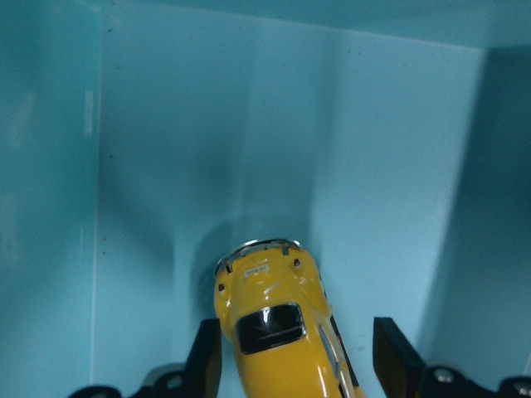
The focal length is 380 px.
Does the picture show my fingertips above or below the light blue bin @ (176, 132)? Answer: Below
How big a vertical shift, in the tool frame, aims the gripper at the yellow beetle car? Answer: 15mm up
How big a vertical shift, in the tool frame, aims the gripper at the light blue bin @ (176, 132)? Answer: 87mm up
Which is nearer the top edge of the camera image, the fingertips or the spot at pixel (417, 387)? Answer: The fingertips
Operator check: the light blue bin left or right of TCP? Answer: Left
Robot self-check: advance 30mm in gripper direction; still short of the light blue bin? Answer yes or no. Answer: No
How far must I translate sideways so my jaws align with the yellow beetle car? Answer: 9mm to the left
